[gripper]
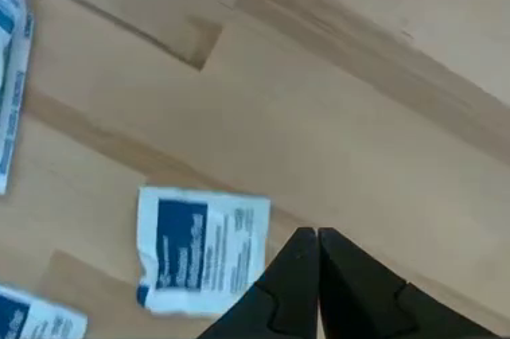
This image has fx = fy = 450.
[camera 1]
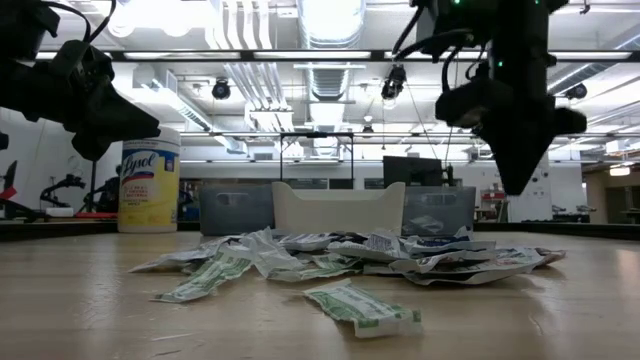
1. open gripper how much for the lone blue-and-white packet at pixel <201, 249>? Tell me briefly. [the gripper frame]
I'd say 0.049 m.
